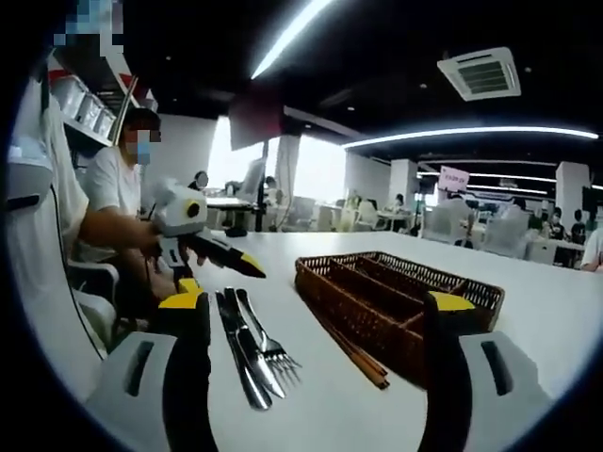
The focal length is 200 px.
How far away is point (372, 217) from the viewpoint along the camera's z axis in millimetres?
3447

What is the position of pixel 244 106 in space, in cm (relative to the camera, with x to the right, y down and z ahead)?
(-38.7, -58.8, 98.8)

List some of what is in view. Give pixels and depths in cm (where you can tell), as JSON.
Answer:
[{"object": "wicker tray", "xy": [377, 296], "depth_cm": 29.4}, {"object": "table", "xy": [312, 414]}]

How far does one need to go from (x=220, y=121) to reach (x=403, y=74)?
3548 millimetres

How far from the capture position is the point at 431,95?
6.724 feet

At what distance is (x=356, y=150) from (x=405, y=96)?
2.732 m

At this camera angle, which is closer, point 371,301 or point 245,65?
point 371,301

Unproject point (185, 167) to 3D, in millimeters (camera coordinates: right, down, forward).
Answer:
(-2553, -852, 3366)

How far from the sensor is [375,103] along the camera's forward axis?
2.770 metres

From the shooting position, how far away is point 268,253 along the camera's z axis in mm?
562

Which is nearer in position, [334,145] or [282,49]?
[282,49]

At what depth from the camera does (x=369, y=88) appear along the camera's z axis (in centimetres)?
242.0

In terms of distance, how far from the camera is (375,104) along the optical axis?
112.04 inches

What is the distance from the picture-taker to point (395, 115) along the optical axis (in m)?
2.970

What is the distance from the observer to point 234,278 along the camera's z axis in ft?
1.183

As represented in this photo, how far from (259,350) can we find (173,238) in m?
0.187

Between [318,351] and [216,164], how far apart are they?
4121mm

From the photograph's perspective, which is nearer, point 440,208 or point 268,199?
point 440,208
